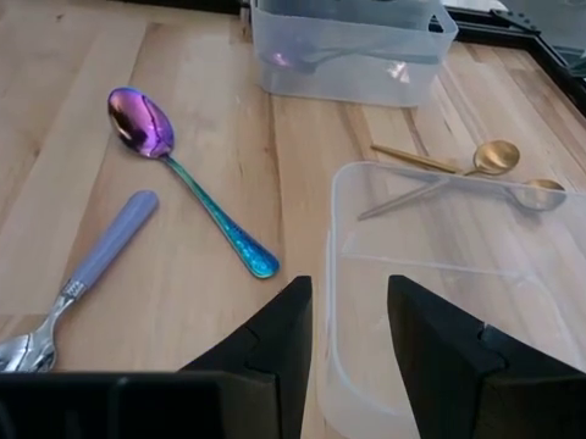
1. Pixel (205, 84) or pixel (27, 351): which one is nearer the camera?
pixel (27, 351)
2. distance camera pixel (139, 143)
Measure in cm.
~31.5 centimetres
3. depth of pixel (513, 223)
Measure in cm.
~32.9 centimetres
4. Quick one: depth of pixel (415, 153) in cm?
~37.3 centimetres
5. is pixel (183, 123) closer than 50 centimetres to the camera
yes
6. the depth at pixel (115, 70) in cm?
~39.7 centimetres
